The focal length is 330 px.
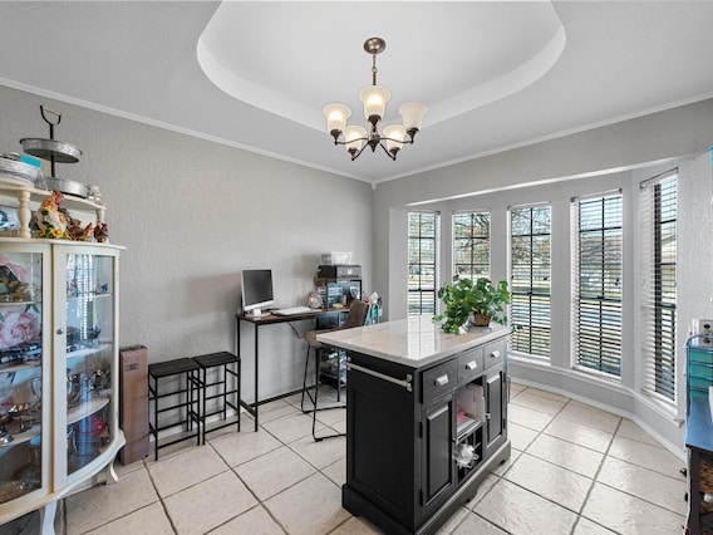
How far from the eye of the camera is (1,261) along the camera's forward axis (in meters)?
1.58

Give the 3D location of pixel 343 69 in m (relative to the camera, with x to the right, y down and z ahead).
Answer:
(-0.10, -1.42, 2.34)

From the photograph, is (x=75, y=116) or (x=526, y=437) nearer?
(x=75, y=116)

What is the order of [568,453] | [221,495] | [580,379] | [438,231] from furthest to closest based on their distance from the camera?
[438,231] → [580,379] → [568,453] → [221,495]

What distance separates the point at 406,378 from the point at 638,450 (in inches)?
96.8

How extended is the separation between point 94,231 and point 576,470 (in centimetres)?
378

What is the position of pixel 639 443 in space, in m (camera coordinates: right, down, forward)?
(2.37, 1.49, 2.86)

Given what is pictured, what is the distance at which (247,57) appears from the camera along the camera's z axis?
7.17 ft

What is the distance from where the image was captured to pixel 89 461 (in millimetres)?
1895

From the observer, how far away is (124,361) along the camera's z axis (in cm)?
235

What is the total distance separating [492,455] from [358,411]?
1.14 metres

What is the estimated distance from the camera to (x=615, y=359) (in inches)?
139

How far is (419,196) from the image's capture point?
429 cm

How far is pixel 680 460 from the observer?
8.59 ft

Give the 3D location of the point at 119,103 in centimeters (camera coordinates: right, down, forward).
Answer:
(-184, -127, 243)

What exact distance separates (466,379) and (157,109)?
306 centimetres

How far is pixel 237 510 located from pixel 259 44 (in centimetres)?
294

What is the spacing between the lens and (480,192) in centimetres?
379

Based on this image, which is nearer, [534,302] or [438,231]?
[534,302]

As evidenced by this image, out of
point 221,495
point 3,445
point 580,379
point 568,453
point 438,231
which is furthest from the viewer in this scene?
point 438,231

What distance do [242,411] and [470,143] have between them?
3.62m

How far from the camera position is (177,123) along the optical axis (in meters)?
2.81

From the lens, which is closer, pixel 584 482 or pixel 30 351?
pixel 30 351
